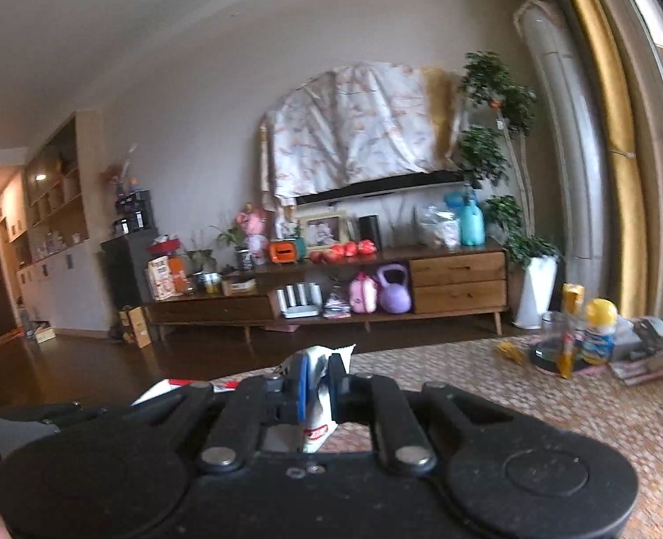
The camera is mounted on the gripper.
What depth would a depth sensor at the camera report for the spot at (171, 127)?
2.22 metres
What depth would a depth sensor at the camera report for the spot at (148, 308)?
2.28 metres
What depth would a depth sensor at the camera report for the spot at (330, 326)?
2.12 metres
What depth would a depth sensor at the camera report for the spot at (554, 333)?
0.46 metres
